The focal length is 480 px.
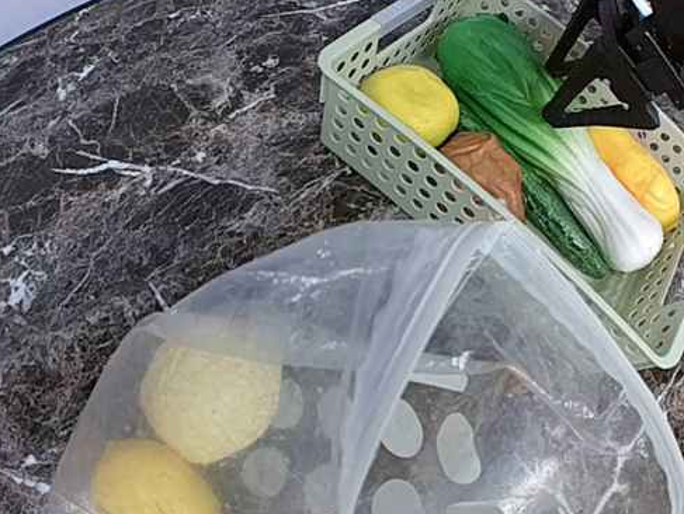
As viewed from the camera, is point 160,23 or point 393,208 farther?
point 160,23

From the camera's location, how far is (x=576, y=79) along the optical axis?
262 millimetres

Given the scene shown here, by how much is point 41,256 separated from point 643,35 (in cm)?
40.0

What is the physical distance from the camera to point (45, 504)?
228 mm

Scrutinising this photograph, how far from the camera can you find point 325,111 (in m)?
0.317

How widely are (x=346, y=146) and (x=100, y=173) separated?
17.8cm

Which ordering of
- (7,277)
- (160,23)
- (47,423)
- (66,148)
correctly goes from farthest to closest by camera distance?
(160,23) → (66,148) → (7,277) → (47,423)

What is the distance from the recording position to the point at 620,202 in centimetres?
31.8

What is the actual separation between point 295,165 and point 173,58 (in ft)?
0.489

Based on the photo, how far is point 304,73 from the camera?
0.378 meters

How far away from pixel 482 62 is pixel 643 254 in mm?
187

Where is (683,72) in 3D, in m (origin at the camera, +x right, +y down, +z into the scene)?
(0.217, -0.121, 0.239)

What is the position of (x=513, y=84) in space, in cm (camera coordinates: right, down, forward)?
(12.7, -12.8, 32.8)

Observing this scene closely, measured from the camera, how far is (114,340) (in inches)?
10.84

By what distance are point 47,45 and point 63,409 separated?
0.319 meters

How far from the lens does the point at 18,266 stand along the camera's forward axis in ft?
0.919

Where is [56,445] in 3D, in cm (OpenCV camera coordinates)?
(-17.7, 11.5, 24.5)

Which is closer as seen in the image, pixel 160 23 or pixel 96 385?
pixel 96 385

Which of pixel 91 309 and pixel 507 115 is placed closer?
pixel 91 309

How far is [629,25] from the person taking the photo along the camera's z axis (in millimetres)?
229

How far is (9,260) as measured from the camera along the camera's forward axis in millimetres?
280

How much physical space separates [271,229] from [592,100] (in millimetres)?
292

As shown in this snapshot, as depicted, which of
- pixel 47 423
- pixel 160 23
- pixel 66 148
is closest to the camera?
pixel 47 423
